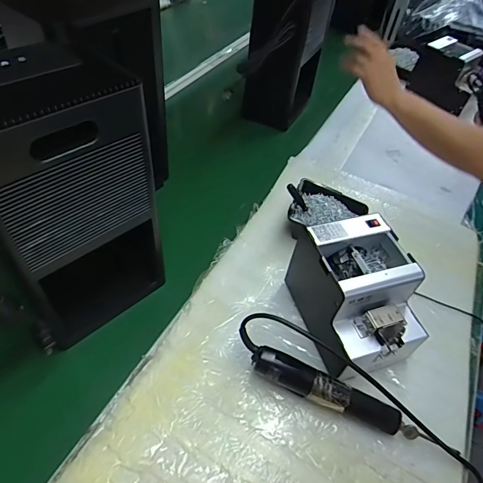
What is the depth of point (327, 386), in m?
0.489
